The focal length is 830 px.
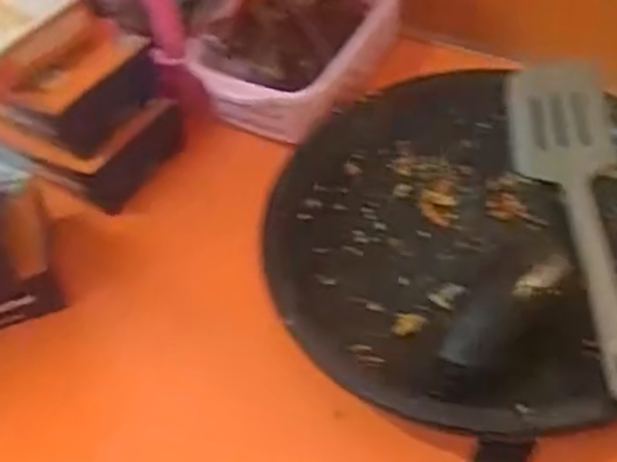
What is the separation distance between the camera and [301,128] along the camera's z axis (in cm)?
73.4

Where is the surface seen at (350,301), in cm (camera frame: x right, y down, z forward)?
(3.2, 5.4, 62.9)

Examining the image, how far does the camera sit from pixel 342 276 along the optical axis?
645 millimetres

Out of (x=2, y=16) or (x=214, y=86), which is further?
(x=214, y=86)

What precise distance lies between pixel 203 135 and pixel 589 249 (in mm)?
353

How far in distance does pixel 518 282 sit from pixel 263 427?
268 mm

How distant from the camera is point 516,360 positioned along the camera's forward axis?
54.3 cm

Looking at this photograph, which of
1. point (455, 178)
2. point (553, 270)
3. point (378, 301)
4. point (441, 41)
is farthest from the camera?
point (441, 41)

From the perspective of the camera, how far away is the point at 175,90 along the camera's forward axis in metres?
0.754

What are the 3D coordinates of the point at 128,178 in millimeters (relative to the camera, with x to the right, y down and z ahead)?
(-164, -48, 750)

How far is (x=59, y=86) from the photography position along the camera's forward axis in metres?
0.702

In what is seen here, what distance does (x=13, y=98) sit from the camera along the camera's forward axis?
661 millimetres

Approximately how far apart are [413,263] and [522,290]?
0.407ft

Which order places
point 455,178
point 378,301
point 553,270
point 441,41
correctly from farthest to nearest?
point 441,41
point 455,178
point 378,301
point 553,270

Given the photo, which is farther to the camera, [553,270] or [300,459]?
[300,459]

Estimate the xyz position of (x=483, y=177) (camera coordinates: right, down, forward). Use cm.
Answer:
(15.1, -4.7, 71.6)

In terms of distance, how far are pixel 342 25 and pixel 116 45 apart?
0.215 meters

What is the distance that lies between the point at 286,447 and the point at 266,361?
74 millimetres

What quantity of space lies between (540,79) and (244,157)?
26.7cm

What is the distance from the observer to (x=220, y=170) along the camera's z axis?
75.3cm

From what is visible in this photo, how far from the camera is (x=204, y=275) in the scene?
741mm

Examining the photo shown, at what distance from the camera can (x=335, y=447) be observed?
26.86 inches
